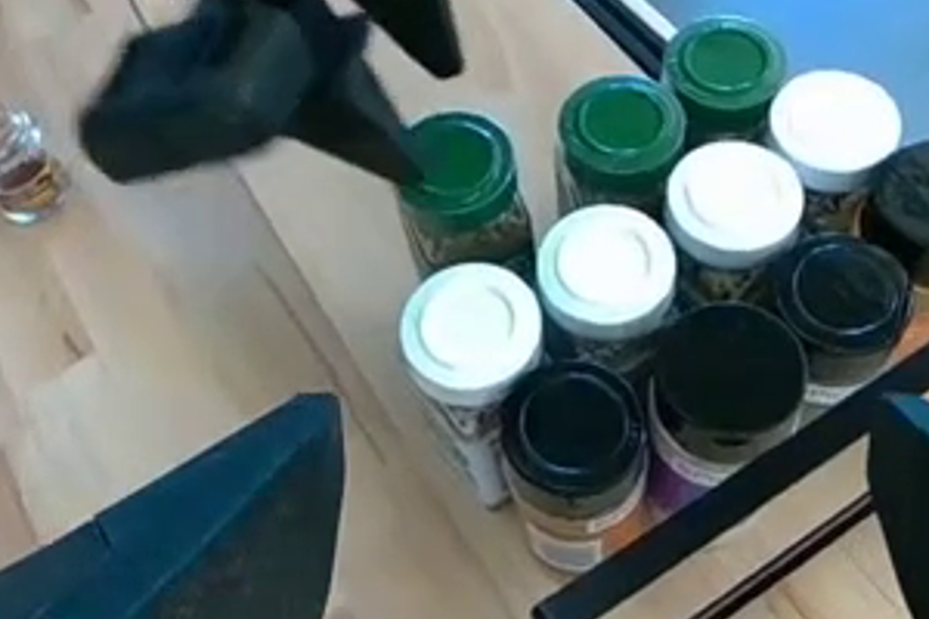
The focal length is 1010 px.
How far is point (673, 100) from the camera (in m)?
0.356
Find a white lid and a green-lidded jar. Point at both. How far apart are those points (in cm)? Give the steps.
White lid: at (475, 307), depth ≈ 31.6 cm
Green-lidded jar: at (617, 116), depth ≈ 35.4 cm
Gap in the image plane ≈ 8.2 cm
Depth gap = 35.4 - 31.6 = 3.8 cm
Straight-line distance = sqrt(gap in the image plane^2 + depth gap^2) = sqrt(8.2^2 + 3.8^2) = 9.0 cm
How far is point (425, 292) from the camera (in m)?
0.322
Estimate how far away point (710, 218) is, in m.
0.329
